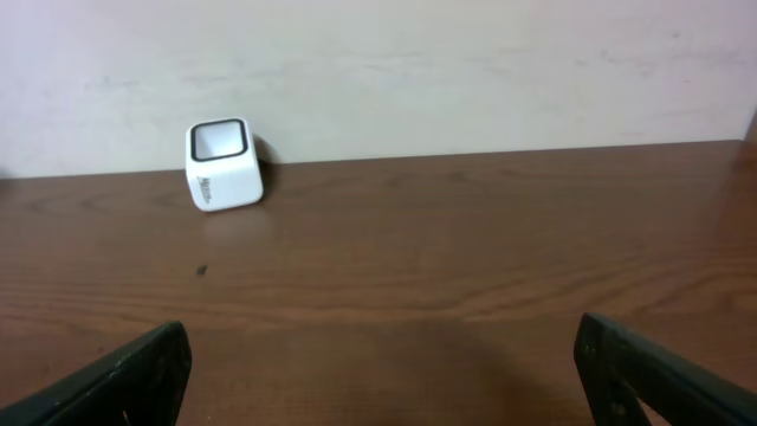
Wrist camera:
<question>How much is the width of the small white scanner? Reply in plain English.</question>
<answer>The small white scanner measures 8.5 cm across.</answer>
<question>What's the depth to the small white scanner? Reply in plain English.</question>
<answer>The range from the camera to the small white scanner is 47.6 cm.</answer>
